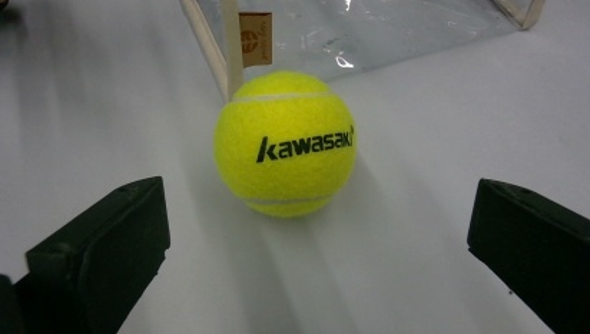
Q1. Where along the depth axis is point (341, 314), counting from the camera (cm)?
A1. 14.7

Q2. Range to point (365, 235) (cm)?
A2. 16.5

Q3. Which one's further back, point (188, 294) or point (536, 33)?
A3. point (536, 33)

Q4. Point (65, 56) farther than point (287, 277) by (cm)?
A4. 6.2

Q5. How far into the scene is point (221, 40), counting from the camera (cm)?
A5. 22.4

